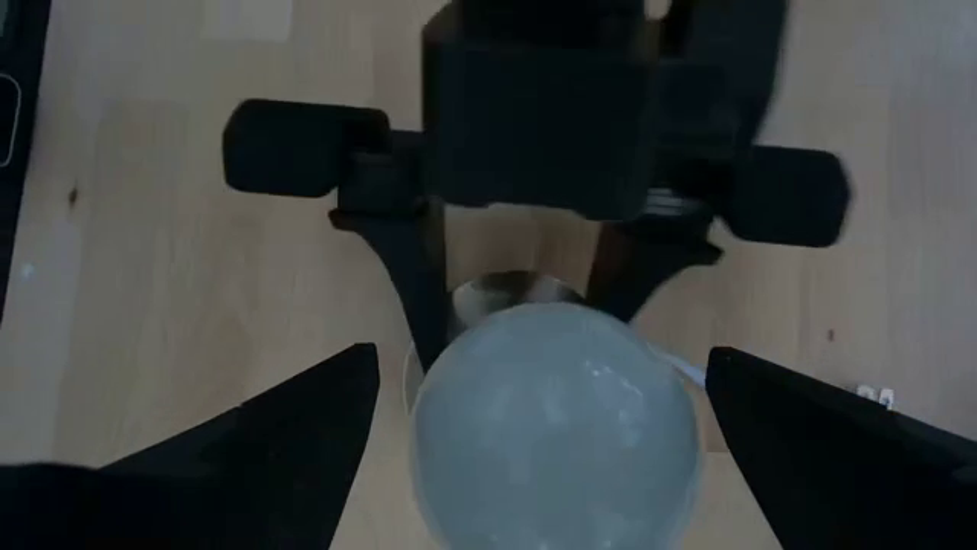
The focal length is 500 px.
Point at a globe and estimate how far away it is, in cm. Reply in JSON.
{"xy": [554, 436], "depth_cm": 8.9}
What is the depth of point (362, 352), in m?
0.100
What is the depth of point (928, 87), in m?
0.247
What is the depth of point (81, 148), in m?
0.236
